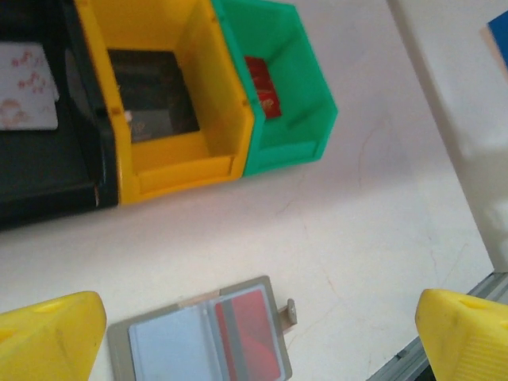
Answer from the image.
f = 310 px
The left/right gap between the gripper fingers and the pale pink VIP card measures 188 millimetres left.
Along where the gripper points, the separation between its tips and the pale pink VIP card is 191 millimetres.
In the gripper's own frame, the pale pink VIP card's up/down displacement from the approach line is 33 millimetres up.
